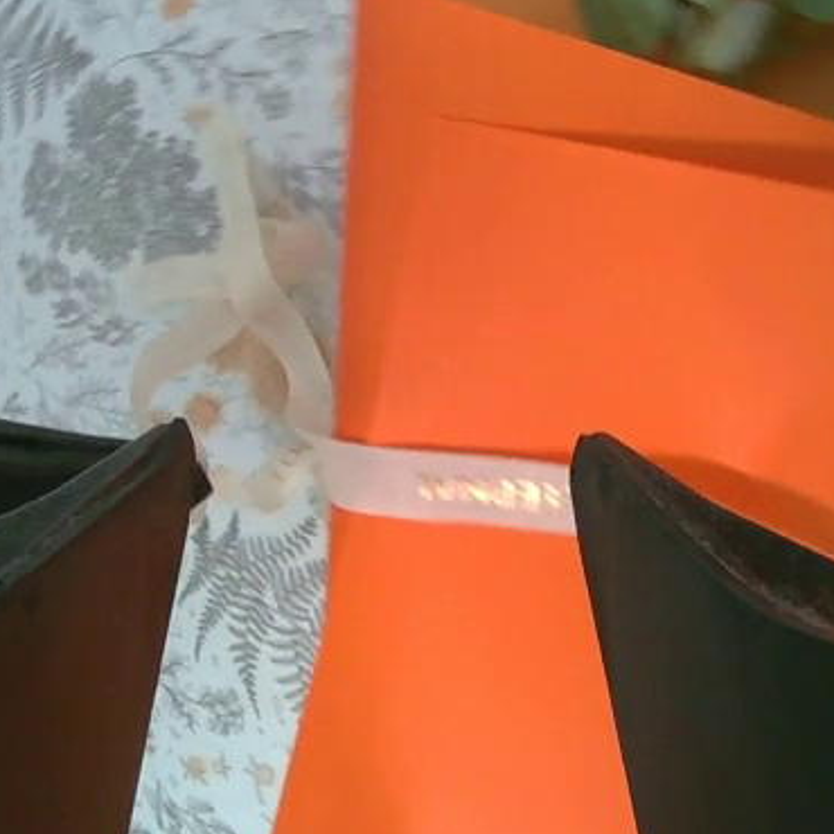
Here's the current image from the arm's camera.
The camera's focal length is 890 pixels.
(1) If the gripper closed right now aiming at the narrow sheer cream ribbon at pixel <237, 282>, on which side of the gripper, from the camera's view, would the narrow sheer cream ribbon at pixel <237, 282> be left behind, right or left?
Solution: left
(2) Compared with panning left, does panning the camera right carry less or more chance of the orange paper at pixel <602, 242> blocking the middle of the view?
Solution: more
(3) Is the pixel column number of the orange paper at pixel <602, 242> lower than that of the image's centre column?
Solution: no
